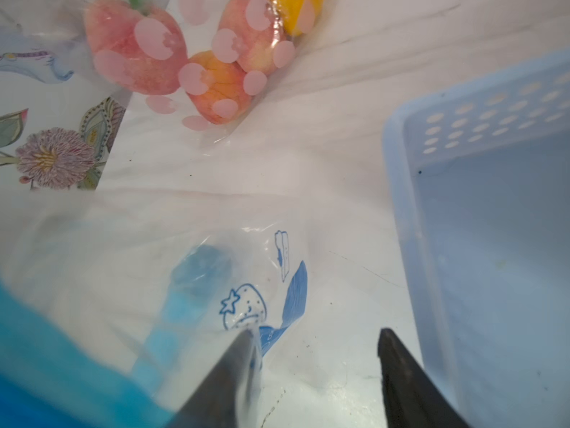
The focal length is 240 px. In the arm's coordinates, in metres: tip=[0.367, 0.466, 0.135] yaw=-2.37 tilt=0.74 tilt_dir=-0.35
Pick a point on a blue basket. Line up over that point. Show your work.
Blue basket: pixel (463, 113)
Going straight down, the gripper lands at: (367, 300)
Error right in the image ≈ 0.067 m
Error up in the image ≈ 0.102 m
Image right, in the arm's axes = (cos(yaw), sin(yaw)) = (cos(-2.37), sin(-2.37)) = (-0.717, -0.697)
Image up, in the arm's axes = (-sin(yaw), cos(yaw)) = (0.697, -0.717)
Move = error right × image right + error up × image up = 0.067 × (-0.717, -0.697) + 0.102 × (0.697, -0.717) = (0.023, -0.120) m
Goal = tip + move = (0.367, 0.466) + (0.023, -0.120) = (0.390, 0.346) m
Distance to move = √(0.023² + (-0.120)²) = 0.122 m
Lined up before the move (within 0.02 m)? 0.122 ≥ 0.02, so no
